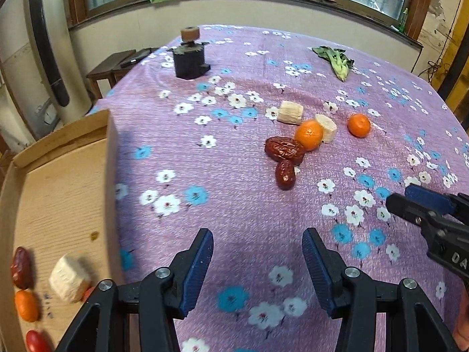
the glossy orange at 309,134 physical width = 3.1 cm
